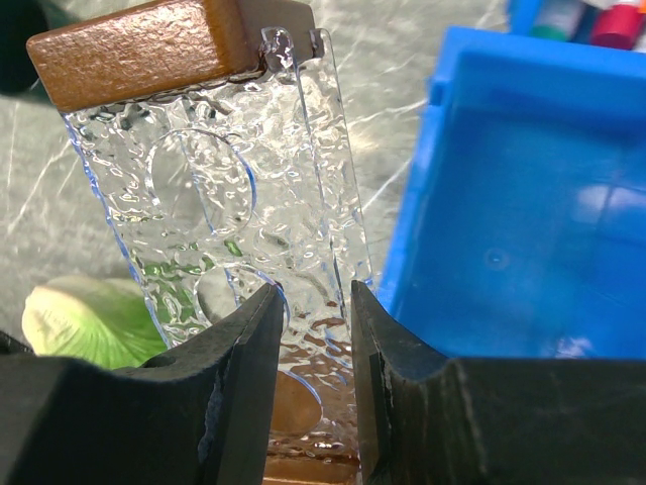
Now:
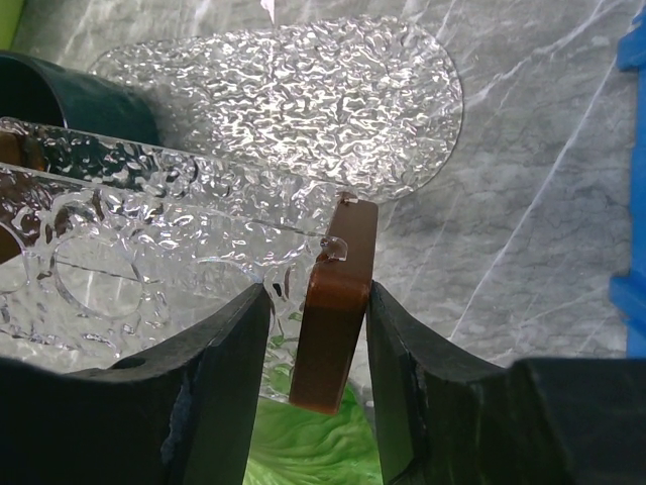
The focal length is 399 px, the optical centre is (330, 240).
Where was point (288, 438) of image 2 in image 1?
[139, 322]
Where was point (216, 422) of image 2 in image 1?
on the gripper
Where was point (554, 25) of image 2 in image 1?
[402, 96]
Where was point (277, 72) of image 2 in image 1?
hidden
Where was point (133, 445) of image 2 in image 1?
on the gripper
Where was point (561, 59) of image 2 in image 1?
[401, 120]
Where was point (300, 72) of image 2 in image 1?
hidden
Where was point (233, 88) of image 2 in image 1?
hidden
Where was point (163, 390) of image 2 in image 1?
on the gripper
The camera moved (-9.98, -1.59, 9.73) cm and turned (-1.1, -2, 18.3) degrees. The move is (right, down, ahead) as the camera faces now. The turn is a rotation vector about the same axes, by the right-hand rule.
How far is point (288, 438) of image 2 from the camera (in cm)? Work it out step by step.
Match in image 1: (139, 322)
Lens distortion: small
Corrected for the turn = (139, 322) rotated by (1.1, 2, -18.3) degrees = (190, 366)
Shift in x = 190 - 288 = -98 px
Pixels from centre = 190 - 330 = -140 px
Depth = (focal length * move right - pixels from centre * move ahead) / shift = (399 * (-9.98) - (-140) * 9.73) / (-98) = (-3982.02 - (-1362.2)) / (-98) = -2619.82 / (-98) = 26.7 cm
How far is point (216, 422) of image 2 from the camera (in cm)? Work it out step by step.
Match in image 1: it moves with the camera, so can't triangulate
Depth by eye ≈ 7.8 cm
